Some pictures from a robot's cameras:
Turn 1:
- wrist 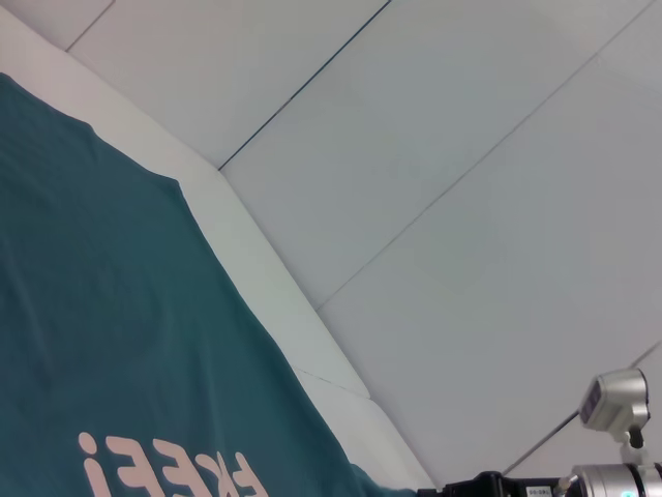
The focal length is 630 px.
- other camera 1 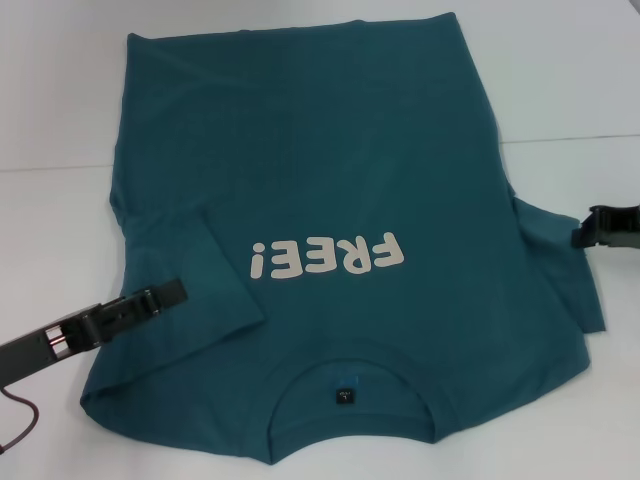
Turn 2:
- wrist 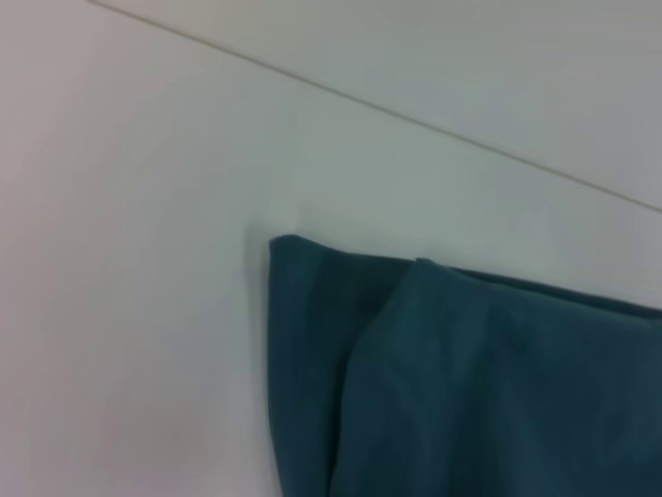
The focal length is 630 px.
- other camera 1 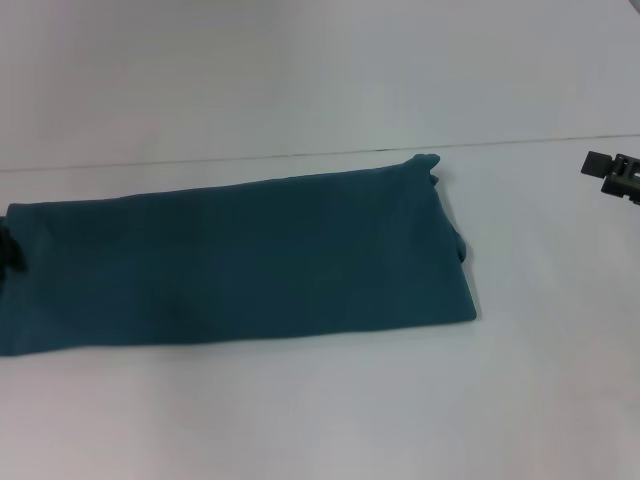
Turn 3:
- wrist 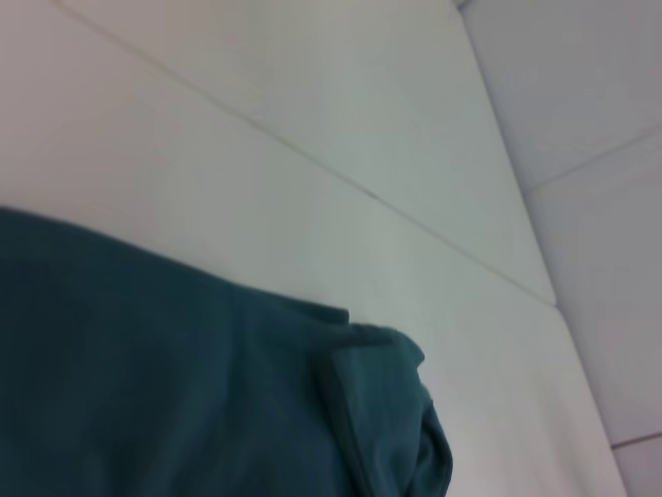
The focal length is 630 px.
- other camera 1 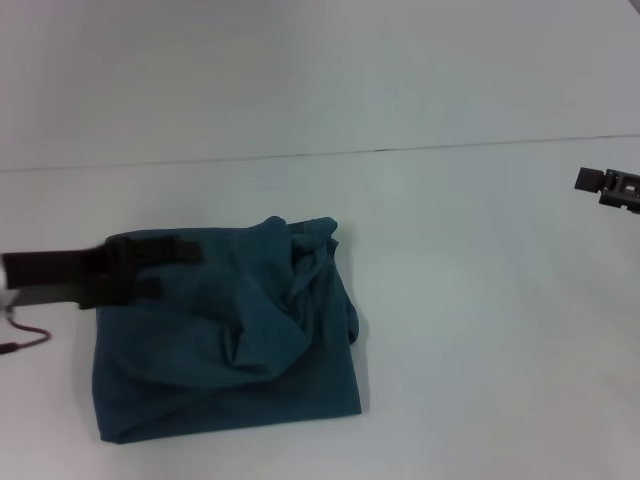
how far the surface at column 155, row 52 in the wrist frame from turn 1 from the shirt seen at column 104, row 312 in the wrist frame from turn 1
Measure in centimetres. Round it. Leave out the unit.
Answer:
67
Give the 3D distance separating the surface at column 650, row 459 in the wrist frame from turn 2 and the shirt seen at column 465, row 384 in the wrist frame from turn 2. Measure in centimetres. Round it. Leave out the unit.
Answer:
9
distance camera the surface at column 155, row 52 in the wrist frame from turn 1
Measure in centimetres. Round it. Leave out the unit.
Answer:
101
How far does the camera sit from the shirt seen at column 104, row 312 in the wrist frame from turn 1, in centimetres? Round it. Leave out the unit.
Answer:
46
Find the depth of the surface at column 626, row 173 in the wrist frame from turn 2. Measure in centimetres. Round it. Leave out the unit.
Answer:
34
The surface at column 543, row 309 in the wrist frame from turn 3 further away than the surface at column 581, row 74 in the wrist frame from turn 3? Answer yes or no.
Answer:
No
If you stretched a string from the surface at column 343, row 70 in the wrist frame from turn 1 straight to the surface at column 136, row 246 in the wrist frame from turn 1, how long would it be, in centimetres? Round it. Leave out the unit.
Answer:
69
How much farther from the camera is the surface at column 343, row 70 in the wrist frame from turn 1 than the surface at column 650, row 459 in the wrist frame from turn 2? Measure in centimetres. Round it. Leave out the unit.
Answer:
90
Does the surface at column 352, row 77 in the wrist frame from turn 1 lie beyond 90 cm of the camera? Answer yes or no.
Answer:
Yes
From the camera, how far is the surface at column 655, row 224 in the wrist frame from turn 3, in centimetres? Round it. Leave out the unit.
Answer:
83
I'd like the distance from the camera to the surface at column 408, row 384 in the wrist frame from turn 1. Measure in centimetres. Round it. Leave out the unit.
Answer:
93
